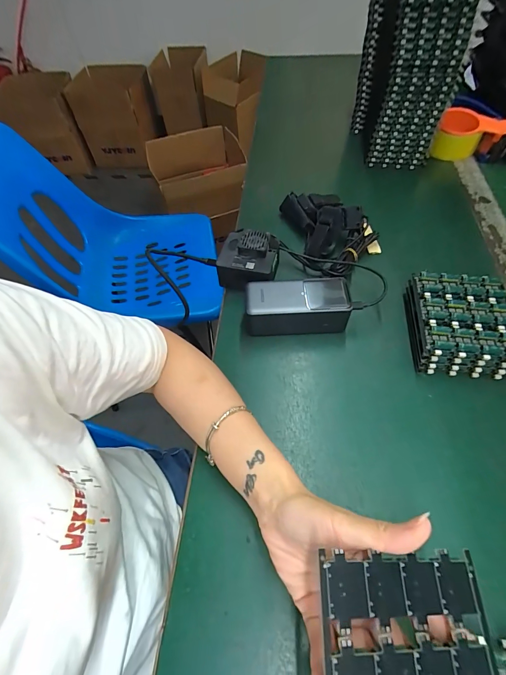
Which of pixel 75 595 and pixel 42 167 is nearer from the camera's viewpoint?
pixel 75 595

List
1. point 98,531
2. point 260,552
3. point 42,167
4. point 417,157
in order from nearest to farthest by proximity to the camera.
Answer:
1. point 98,531
2. point 260,552
3. point 417,157
4. point 42,167

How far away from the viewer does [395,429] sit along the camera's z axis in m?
0.357

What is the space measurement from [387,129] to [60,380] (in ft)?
2.100

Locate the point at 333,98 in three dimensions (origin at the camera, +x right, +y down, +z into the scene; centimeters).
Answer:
(21.3, -62.9, 85.1)

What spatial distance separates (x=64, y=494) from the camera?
0.224m

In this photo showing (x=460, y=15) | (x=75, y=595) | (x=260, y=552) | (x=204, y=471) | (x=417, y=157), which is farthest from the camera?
(x=417, y=157)

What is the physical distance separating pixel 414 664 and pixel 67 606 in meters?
0.220

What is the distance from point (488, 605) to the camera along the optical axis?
10.61 inches

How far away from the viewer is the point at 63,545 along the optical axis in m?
0.222

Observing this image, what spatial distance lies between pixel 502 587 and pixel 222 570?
0.790 feet

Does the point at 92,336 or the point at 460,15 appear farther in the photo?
the point at 460,15

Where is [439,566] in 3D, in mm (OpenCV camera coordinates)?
(120, 147, 207)

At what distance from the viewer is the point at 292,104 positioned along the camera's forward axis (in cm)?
85.8

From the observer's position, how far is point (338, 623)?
18.0cm

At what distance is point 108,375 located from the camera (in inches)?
11.32

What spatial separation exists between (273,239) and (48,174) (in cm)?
69.2

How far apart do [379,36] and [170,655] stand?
0.877m

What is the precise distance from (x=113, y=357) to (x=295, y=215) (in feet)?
1.237

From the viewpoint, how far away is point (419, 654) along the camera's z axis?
0.602 ft

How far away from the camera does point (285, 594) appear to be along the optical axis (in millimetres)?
276

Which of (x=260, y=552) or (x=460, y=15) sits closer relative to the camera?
(x=260, y=552)

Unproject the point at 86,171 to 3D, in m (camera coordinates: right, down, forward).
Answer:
(-1.159, -1.152, 2.247)
